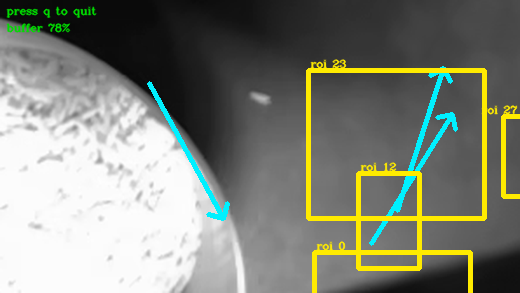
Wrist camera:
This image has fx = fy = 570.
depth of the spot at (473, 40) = 15.5 centimeters
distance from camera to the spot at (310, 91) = 15.7 centimeters
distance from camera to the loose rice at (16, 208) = 15.5 centimeters
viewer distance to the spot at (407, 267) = 17.4 centimeters
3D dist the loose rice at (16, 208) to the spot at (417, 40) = 11.9 centimeters
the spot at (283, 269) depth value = 17.2 centimeters
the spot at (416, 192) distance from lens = 16.7 centimeters
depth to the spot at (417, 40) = 15.4 centimeters
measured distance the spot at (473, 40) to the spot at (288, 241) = 7.7 centimeters
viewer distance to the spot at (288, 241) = 16.9 centimeters
